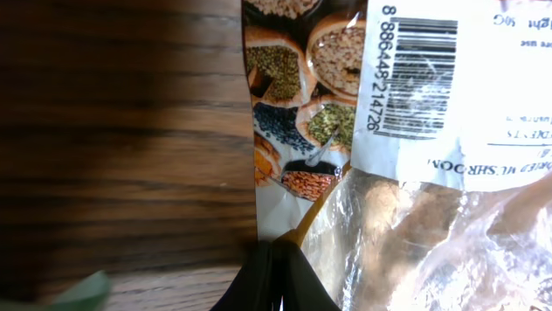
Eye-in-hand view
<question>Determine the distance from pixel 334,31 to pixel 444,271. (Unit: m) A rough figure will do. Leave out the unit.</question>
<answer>0.09</answer>
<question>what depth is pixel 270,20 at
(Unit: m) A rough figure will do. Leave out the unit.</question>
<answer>0.06</answer>
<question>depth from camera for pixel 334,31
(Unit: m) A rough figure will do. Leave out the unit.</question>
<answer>0.06</answer>
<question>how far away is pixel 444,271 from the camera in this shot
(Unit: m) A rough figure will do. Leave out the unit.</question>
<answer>0.10</answer>
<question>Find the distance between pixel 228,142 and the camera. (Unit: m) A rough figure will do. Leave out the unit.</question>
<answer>0.07</answer>
